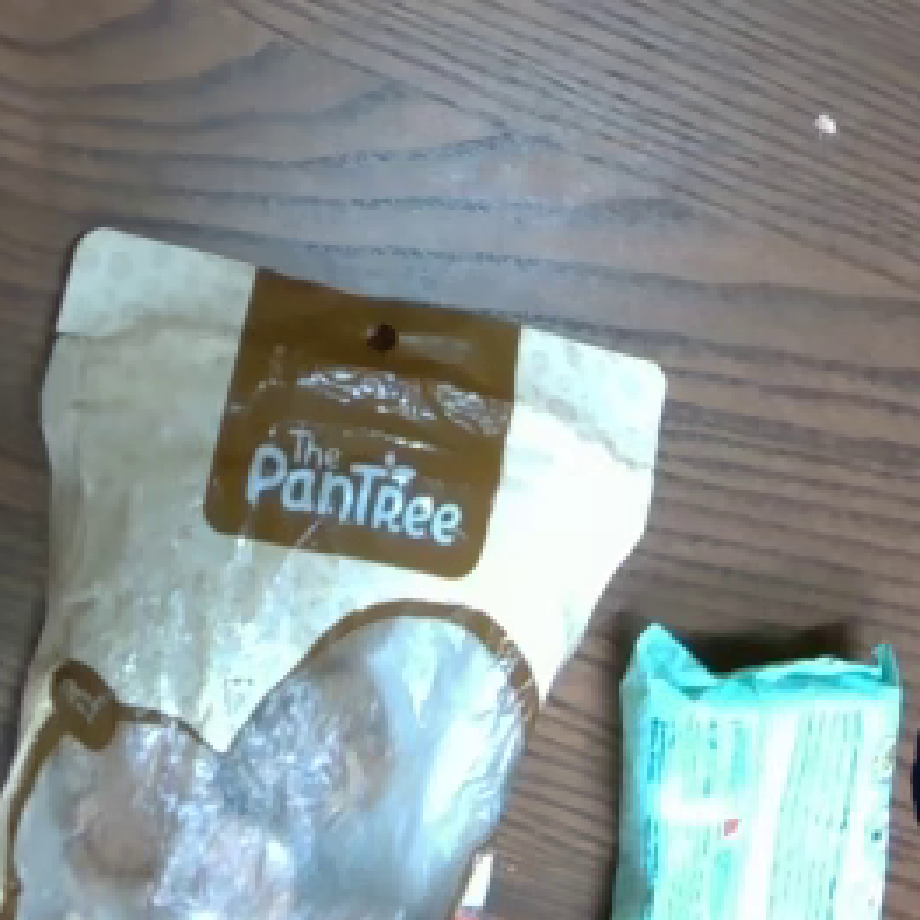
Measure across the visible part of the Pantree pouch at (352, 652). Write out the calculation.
True span ≈ 12.6 cm
Edges: (51, 595), (542, 689)
Span in the image = √((542 - 51)² + (689 - 595)²) = 500 px
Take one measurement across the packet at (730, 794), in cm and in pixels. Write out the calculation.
True span ≈ 6.8 cm
Edges: (624, 788), (886, 805)
Span in the image = √((886 - 624)² + (805 - 788)²) = 263 px
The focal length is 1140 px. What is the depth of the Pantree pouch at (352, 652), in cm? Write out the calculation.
Distance = focal length × true span / span in the image = 1140 × 12.6 / 500 = 28.7 cm
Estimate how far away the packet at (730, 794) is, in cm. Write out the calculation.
Distance = focal length × true span / span in the image = 1140 × 6.8 / 263 = 29.5 cm
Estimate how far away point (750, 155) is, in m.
0.309
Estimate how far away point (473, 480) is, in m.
0.278
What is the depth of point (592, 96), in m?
0.302
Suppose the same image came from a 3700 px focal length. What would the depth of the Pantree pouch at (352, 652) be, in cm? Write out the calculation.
Distance = focal length × true span / span in the image = 3700 × 12.6 / 500 = 93.2 cm
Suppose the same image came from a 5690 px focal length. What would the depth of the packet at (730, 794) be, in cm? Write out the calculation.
Distance = focal length × true span / span in the image = 5690 × 6.8 / 263 = 147.1 cm
